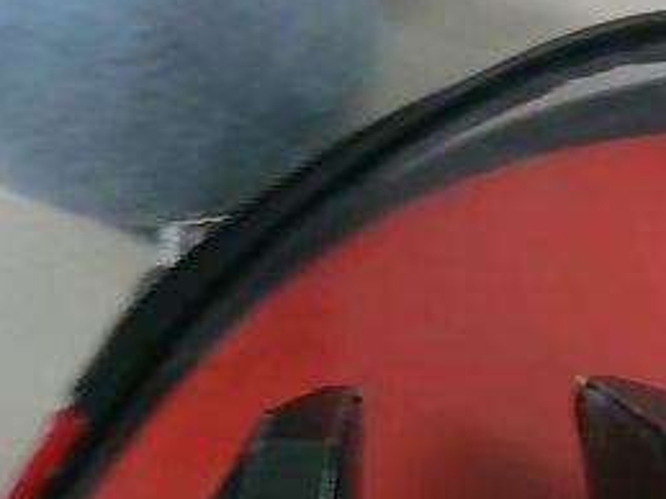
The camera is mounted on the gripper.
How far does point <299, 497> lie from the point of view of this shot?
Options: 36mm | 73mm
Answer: 73mm
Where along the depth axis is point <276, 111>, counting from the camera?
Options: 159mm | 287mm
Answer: 159mm
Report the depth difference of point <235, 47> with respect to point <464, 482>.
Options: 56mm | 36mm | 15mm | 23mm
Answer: 56mm
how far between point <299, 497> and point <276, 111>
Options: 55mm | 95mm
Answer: 95mm
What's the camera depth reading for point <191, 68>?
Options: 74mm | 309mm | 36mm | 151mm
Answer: 151mm
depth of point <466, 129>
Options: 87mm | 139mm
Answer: 139mm
